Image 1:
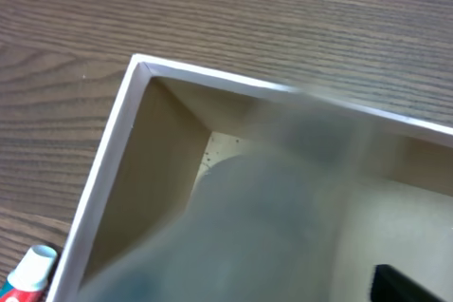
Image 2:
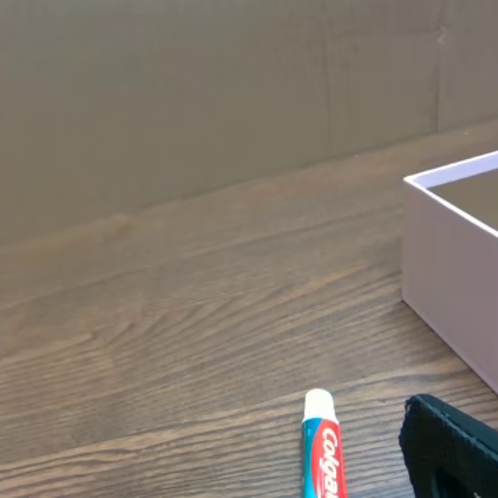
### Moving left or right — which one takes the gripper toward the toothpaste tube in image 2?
Right.

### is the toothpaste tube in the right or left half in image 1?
Left.

